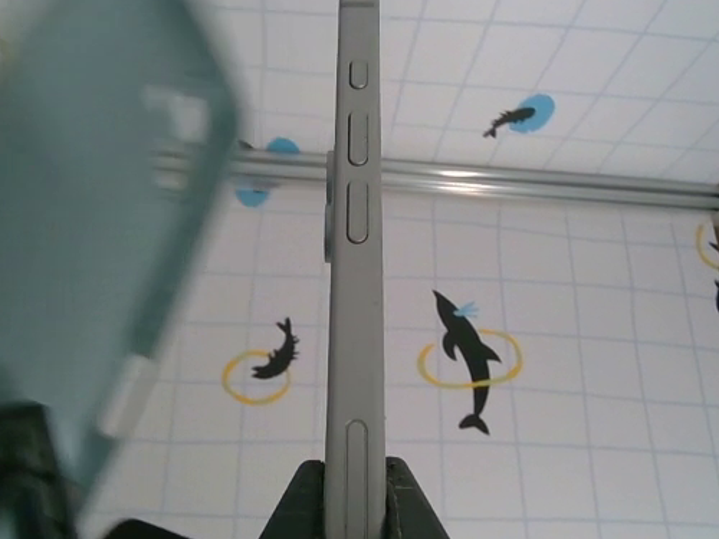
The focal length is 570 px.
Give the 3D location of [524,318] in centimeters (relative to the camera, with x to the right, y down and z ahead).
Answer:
(21.7, 6.5, 74.6)

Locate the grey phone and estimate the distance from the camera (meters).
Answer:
[358, 308], 0.084 meters

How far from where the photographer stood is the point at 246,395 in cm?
66.1

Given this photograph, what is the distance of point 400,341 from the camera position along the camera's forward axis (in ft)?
2.341

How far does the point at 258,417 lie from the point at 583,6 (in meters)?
0.555

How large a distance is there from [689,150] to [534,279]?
0.267 metres

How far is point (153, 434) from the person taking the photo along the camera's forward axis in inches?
24.72

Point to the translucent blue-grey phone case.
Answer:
[43, 235]

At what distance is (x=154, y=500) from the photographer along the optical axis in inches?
23.60

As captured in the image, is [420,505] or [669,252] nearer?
[420,505]

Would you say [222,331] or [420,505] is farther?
[222,331]

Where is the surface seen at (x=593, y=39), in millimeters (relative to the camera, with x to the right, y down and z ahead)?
(244, -240, 603)

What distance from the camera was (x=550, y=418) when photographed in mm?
696

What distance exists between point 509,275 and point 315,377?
298 millimetres

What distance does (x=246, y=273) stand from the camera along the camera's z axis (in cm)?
72.4

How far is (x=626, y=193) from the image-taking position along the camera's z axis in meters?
0.815

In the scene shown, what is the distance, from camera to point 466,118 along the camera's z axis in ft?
2.338

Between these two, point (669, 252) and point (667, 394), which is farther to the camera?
point (669, 252)

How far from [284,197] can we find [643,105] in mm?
463
